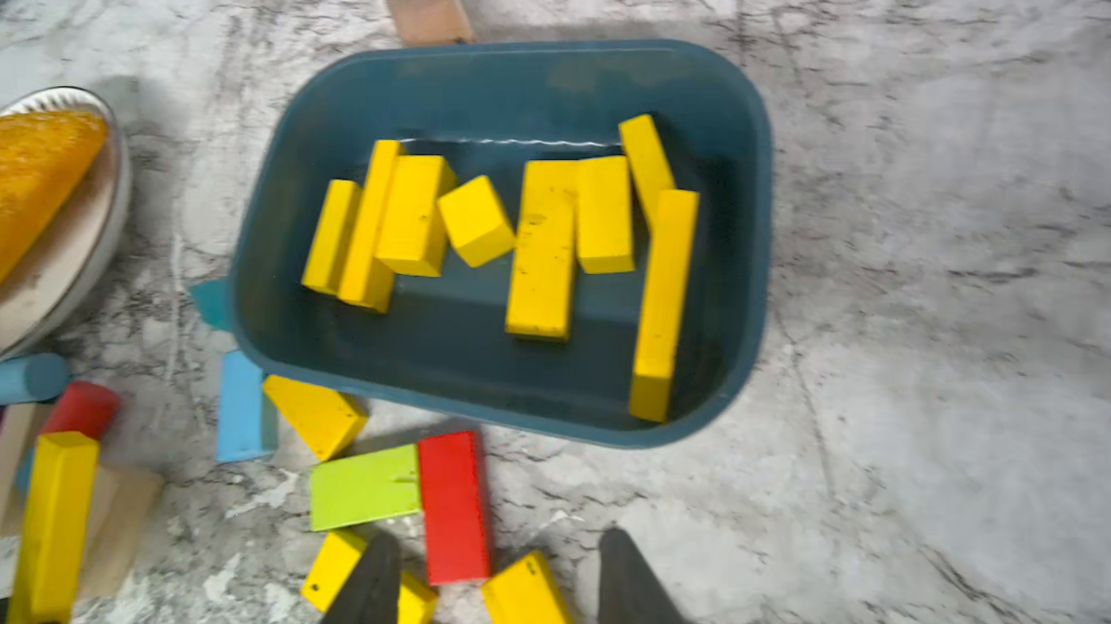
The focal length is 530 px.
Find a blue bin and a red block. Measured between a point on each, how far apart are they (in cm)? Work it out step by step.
Blue bin: pixel (489, 105), depth ≈ 29.3 cm
Red block: pixel (452, 452), depth ≈ 25.8 cm
Difference in the image plane ≈ 16.7 cm
Depth difference = 29.3 - 25.8 = 3.5 cm
Straight-line distance = √(difference in the image plane² + depth difference²) = √(16.7² + 3.5²) = 17.1 cm
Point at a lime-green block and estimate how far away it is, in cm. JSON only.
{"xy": [367, 486], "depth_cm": 26.5}
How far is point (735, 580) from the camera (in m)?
0.223
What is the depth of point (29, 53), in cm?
51.7
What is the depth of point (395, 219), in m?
0.290
